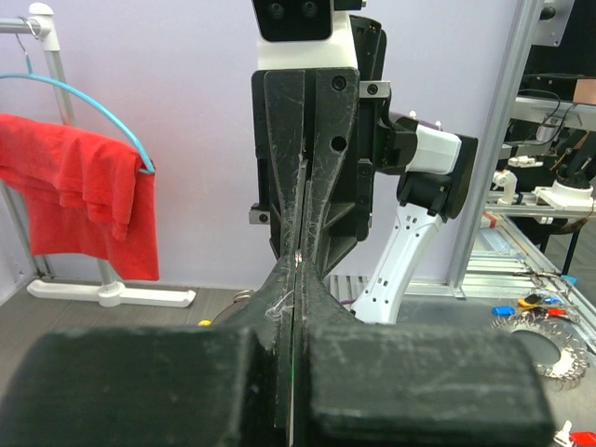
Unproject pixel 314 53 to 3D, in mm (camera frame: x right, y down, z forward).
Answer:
(9, -94, 199)

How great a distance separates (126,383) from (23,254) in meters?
1.03

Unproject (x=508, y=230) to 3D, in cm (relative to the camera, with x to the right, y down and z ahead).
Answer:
(64.8, 1.8, 111.2)

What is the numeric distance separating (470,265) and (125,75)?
905mm

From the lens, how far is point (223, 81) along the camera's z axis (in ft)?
2.26

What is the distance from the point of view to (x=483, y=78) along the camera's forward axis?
26.41 inches

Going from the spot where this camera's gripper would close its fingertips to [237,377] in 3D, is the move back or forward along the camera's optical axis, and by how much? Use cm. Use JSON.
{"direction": "back", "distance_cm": 11.4}

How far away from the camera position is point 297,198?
0.17 metres

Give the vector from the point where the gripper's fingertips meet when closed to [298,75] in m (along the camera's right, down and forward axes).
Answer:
(0.003, -0.095, 0.041)

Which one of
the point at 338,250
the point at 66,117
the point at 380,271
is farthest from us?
the point at 66,117

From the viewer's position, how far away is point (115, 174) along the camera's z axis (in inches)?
21.81

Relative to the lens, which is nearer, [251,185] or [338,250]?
[338,250]

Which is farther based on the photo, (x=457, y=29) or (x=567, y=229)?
(x=567, y=229)

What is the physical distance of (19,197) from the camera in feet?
2.54

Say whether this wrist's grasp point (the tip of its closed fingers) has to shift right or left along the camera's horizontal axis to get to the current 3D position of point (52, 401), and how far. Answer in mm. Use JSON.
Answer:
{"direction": "left", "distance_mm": 19}

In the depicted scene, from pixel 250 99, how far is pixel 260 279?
424mm

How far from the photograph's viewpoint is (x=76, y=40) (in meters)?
0.66

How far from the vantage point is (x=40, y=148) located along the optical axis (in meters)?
0.59

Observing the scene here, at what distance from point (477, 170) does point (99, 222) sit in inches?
28.37

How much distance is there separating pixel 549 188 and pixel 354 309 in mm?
1082

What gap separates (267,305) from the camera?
0.09 meters

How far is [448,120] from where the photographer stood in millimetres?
708

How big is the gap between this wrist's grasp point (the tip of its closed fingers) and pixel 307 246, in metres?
0.01

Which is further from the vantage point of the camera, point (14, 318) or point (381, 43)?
point (14, 318)

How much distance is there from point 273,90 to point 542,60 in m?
0.81

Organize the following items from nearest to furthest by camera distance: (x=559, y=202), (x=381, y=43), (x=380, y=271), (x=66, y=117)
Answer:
(x=381, y=43), (x=380, y=271), (x=66, y=117), (x=559, y=202)

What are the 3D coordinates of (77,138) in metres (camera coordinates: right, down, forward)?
(-0.342, -0.134, 0.562)
